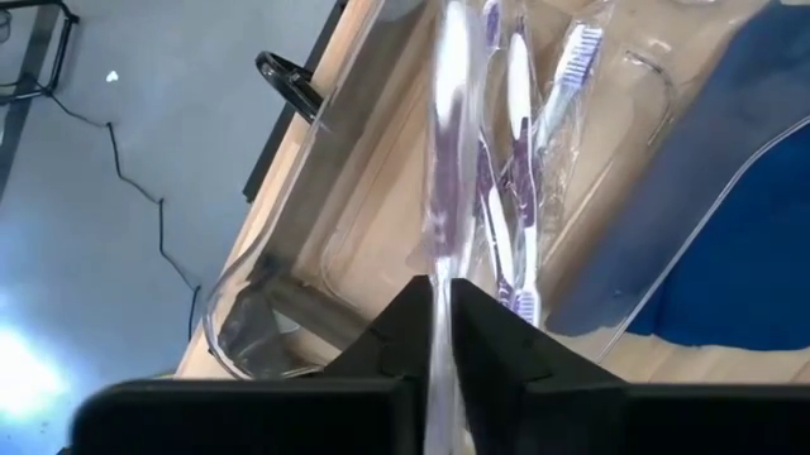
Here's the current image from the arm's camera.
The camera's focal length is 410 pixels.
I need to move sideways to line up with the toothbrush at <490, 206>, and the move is 3.6 centimetres to the right.
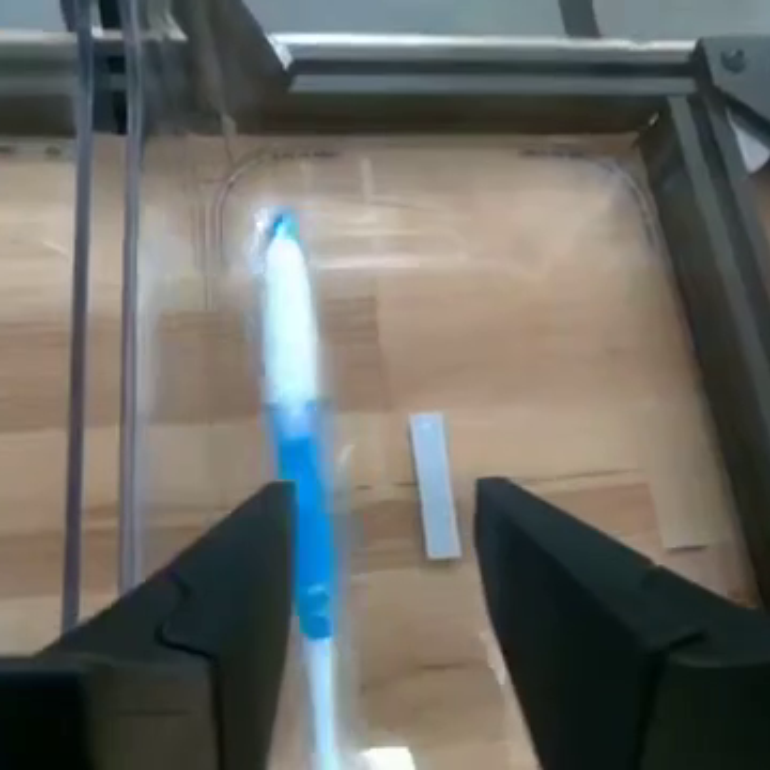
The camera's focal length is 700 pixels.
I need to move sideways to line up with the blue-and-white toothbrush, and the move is 2.0 centimetres to the left.
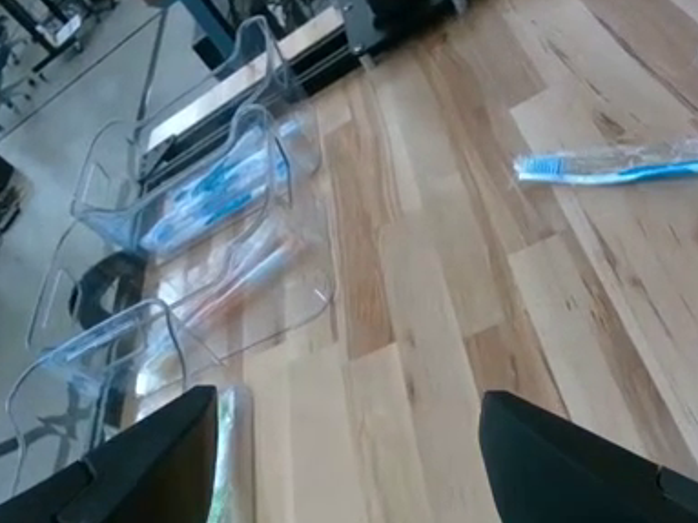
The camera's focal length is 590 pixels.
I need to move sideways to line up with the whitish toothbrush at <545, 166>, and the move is 16.2 centimetres to the right.
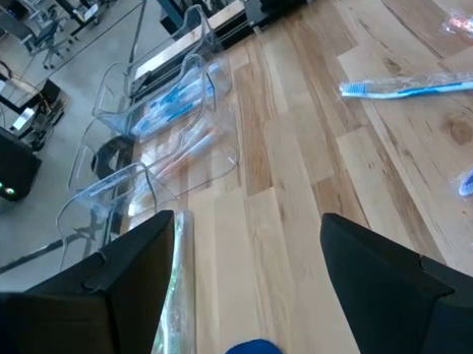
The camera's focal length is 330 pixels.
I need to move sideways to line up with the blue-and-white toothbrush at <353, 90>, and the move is 15.8 centimetres to the right.
